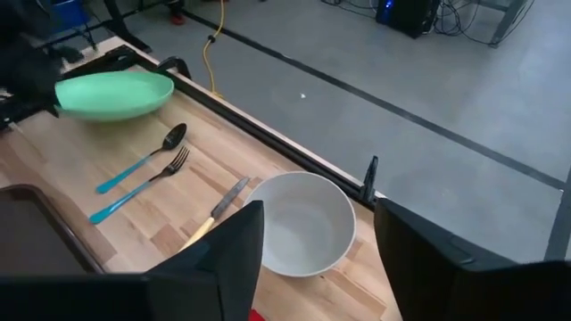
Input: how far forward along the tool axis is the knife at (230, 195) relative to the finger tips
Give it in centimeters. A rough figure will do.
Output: 36 centimeters.
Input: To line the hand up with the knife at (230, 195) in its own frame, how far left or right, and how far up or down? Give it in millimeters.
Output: 117 millimeters left; 181 millimeters down.
